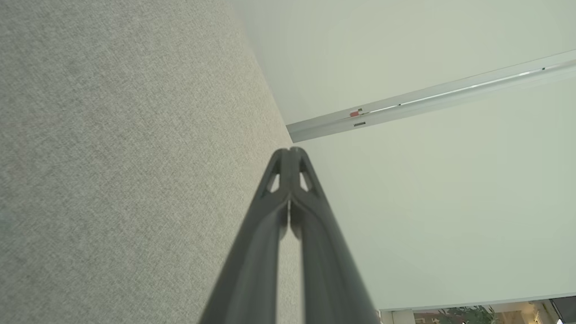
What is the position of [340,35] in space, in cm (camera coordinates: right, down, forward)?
(13.3, -32.2, 68.3)

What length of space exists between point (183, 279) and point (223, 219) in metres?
0.067

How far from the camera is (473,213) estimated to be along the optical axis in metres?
0.914

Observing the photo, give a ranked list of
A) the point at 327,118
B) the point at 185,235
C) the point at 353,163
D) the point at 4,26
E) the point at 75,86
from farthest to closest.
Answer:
the point at 353,163
the point at 327,118
the point at 185,235
the point at 75,86
the point at 4,26

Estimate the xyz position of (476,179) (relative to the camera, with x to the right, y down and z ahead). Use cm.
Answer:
(57.1, 5.2, 84.4)

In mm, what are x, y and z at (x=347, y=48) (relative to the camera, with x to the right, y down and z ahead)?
(155, -295, 698)

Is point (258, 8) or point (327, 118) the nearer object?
point (258, 8)

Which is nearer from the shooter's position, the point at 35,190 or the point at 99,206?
the point at 35,190

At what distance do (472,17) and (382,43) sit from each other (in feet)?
0.659

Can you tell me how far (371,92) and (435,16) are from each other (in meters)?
0.230

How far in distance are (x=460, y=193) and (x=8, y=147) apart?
3.352 ft

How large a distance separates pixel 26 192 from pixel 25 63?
67 millimetres

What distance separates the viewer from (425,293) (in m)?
1.171

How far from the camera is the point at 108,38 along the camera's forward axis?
0.580ft

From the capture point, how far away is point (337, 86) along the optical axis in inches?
30.02

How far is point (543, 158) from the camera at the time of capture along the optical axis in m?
0.775

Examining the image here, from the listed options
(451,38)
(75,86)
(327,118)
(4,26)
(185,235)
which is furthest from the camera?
(327,118)

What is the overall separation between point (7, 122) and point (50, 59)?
0.143 ft

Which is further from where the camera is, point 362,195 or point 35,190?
point 362,195

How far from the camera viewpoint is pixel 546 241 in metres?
0.941

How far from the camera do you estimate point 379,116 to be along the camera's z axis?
79.1 centimetres

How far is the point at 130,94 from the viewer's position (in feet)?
0.618

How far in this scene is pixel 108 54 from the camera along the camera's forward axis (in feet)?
0.575
